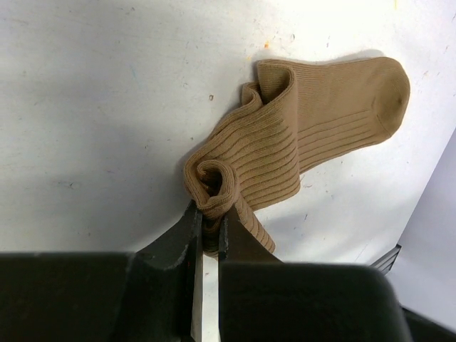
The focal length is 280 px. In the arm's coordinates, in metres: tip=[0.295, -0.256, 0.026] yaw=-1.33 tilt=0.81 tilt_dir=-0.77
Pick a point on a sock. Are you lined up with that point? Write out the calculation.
Sock: at (304, 115)
Going straight down, the gripper lands at: (196, 192)
Gap right in the image: about 0.085 m
Gap up in the image: about 0.032 m
Image right, in the arm's axes = (cos(yaw), sin(yaw)) = (cos(-1.33), sin(-1.33)) = (0.238, -0.971)
Image up, in the arm's axes = (-sin(yaw), cos(yaw)) = (0.971, 0.238)
Move = gap right * image right + gap up * image up = 0.085 * (0.238, -0.971) + 0.032 * (0.971, 0.238) = (0.051, -0.075) m
New position = tip + move = (0.295, -0.256) + (0.051, -0.075) = (0.346, -0.331) m
Length of the move = sqrt(0.051^2 + (-0.075)^2) = 0.091 m
Lined up (within 0.02 m)? 0.091 >= 0.02, so no
